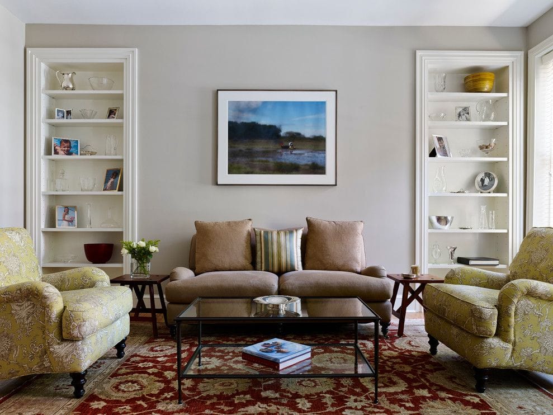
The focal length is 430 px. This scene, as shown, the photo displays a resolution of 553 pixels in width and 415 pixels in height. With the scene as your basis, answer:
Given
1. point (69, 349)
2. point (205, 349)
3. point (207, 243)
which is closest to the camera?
point (69, 349)

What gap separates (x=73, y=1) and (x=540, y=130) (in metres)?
4.66

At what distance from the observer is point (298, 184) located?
4406mm

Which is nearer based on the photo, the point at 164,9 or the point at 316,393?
the point at 316,393

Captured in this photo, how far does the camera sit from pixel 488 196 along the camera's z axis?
4619 millimetres

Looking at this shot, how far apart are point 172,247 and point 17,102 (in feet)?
6.90

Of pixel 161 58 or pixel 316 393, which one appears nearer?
pixel 316 393

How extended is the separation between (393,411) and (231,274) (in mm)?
1797

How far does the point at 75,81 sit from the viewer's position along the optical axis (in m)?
4.64

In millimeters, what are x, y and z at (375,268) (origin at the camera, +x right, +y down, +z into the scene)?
(848, 525, 3658)

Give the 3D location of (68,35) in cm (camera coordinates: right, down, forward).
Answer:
(-215, -178, 442)

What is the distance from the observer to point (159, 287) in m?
3.59

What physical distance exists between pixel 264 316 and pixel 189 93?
9.40 ft

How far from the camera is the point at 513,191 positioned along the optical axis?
440cm

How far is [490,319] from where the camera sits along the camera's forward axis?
2.33m

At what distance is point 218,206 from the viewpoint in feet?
14.5

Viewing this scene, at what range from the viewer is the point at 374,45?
443cm

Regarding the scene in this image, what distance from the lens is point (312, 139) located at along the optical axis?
442 centimetres

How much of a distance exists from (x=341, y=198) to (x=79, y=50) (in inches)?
122

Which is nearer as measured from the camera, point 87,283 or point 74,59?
point 87,283

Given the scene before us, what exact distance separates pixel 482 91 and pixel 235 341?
3.57 metres

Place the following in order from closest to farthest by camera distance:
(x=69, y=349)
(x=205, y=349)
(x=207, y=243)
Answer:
(x=69, y=349) → (x=205, y=349) → (x=207, y=243)

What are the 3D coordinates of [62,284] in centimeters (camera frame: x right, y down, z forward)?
(-148, 53, 295)
